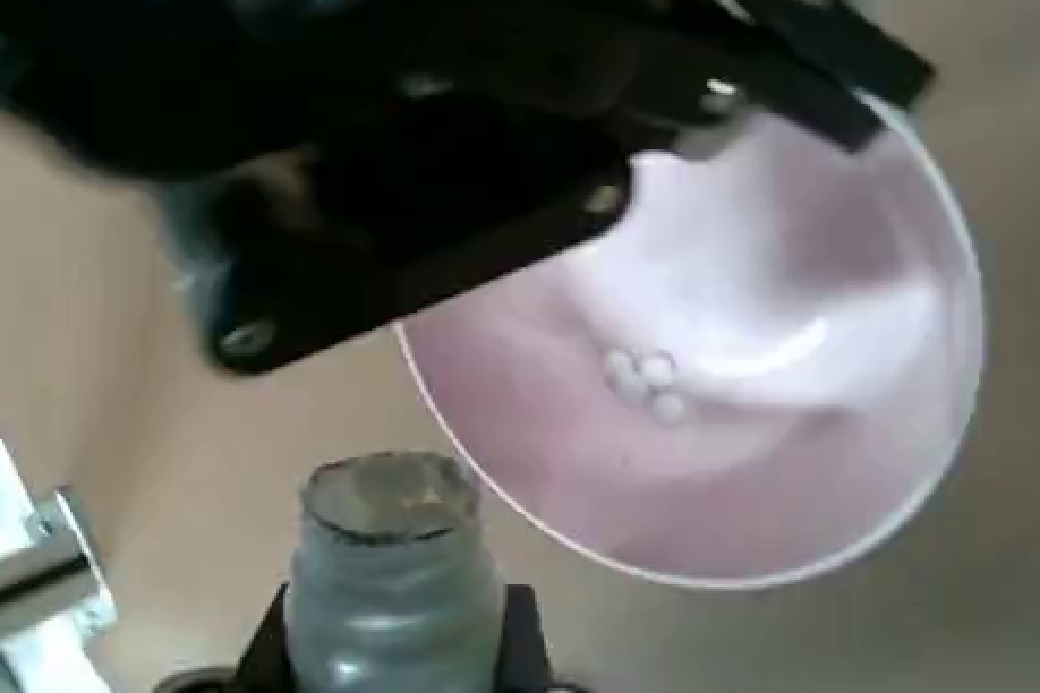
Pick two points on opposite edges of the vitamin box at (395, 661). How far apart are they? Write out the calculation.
Physical span ≈ 2.9 cm
Opposite edges: (291, 661), (497, 661)
Span in pixels = 497 − 291 = 206 px
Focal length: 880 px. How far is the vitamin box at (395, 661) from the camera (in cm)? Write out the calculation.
Depth = focal length × physical span / span in pixels = 880 × 2.9 / 206 = 12.4 cm
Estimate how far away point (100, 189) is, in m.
0.444
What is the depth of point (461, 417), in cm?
24.6
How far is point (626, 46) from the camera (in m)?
0.100
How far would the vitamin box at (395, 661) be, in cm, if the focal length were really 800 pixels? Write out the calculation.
Depth = focal length × physical span / span in pixels = 800 × 2.9 / 206 = 11.3 cm
